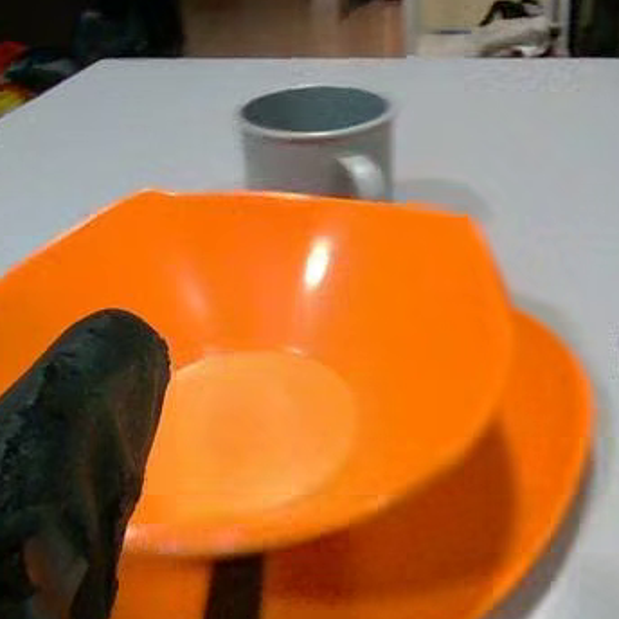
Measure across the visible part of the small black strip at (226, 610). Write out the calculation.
True size ~ 1.6 cm
Opposite edges: (206, 607), (261, 616)
Size in pixels = sqrt((261 - 206)**2 + (616 - 607)**2) = 56 px
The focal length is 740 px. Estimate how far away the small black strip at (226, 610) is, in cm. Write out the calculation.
Distance from the camera = focal length * true size / size in pixels = 740 * 1.6 / 56 = 21.1 cm
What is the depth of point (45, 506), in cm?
6.3
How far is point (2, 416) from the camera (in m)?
0.067
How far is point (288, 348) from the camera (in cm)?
29.8
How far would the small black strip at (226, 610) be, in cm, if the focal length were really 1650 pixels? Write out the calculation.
Distance from the camera = focal length * true size / size in pixels = 1650 * 1.6 / 56 = 47.1 cm
